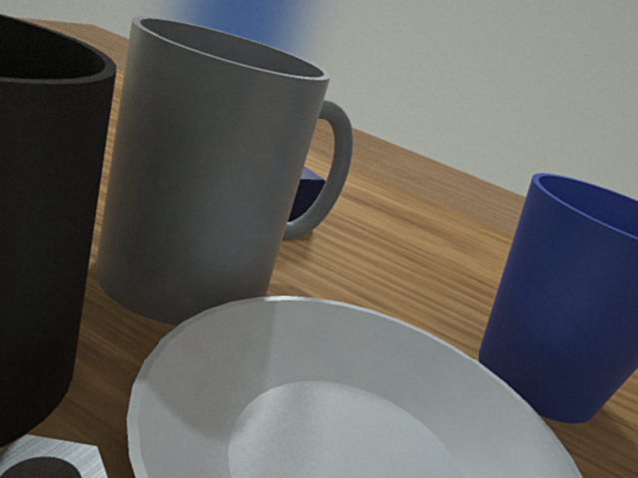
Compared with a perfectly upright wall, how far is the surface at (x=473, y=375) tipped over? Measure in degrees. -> 56°.
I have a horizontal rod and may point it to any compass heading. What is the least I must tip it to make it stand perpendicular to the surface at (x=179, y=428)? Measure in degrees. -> 56°.
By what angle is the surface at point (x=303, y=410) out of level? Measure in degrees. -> 0°.
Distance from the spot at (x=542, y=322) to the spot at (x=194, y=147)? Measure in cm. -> 16 cm.
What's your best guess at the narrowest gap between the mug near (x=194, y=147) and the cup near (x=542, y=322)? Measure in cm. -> 9 cm.
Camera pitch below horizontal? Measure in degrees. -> 23°.
